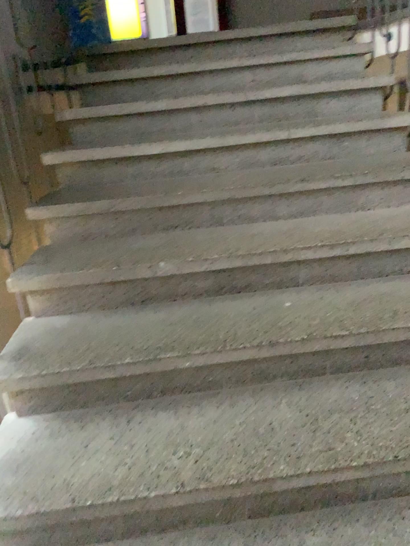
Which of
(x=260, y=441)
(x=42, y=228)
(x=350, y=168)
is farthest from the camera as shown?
(x=350, y=168)

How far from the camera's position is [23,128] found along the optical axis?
8.57 ft

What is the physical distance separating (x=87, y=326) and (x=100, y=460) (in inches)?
18.0

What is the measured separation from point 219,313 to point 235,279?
15cm

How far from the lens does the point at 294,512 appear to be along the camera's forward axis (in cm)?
111

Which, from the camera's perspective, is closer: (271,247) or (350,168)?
(271,247)

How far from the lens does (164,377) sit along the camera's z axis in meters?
1.30

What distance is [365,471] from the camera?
1.05 metres

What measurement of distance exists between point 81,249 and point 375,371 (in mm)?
1080

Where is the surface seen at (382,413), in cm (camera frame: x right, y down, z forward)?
(46, 38, 118)

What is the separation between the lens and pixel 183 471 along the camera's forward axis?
1057 millimetres

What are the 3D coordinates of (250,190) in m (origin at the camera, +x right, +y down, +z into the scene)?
(0.18, -0.30, 1.75)

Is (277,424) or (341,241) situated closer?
(277,424)

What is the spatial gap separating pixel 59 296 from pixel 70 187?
2.09 ft

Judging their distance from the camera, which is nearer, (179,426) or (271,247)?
(179,426)

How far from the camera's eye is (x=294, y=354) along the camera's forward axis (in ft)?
4.23

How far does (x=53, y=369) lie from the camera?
4.09 ft

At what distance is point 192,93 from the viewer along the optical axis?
92.6 inches

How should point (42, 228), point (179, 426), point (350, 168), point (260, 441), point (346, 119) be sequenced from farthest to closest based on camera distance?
point (346, 119) > point (350, 168) > point (42, 228) > point (179, 426) > point (260, 441)

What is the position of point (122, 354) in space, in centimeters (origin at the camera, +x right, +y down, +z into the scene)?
(-23, 25, 128)

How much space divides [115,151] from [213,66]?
0.88 metres

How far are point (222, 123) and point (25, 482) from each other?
163 centimetres

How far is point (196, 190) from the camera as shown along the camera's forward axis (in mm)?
1773
